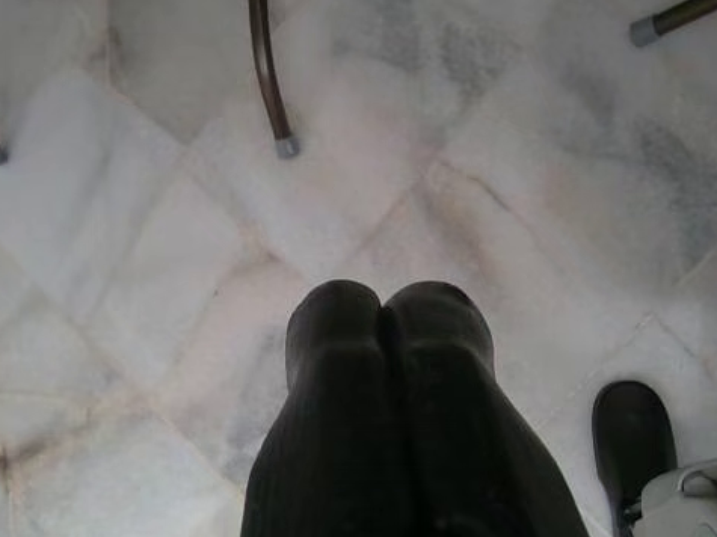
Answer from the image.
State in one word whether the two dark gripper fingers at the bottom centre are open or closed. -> Closed
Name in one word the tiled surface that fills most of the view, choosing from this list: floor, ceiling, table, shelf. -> Floor
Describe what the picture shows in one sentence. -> A pair of dark gripper fingers points at a pale marble-patterned tiled floor, with brown metal legs with grey tips near the top and a dark rounded object at the lower right.
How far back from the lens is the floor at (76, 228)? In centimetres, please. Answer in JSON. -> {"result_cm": 82.0}
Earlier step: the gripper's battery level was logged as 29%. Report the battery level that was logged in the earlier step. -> The battery level was logged as 29%.
